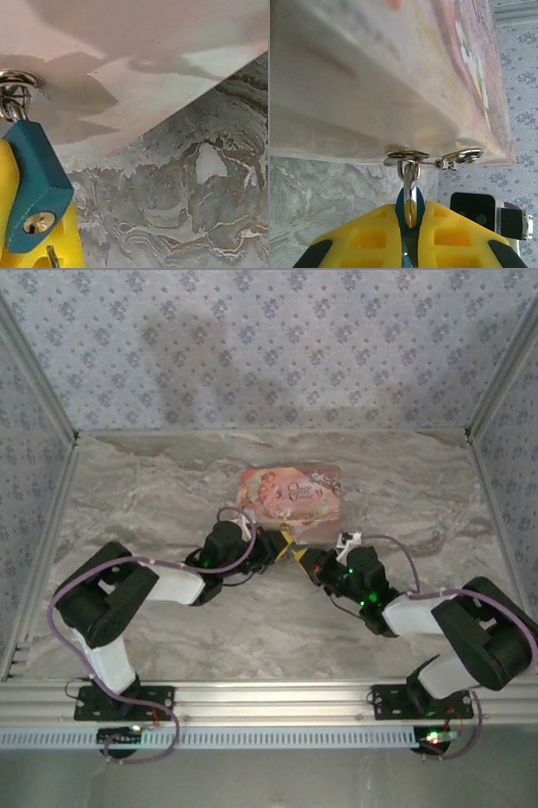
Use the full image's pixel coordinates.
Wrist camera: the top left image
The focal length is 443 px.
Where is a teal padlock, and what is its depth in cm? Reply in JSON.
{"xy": [36, 175], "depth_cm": 10.3}
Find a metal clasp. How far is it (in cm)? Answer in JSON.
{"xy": [14, 84], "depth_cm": 12.1}
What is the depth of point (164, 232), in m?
0.236
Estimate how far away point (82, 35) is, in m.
0.096
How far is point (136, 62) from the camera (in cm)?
10.9
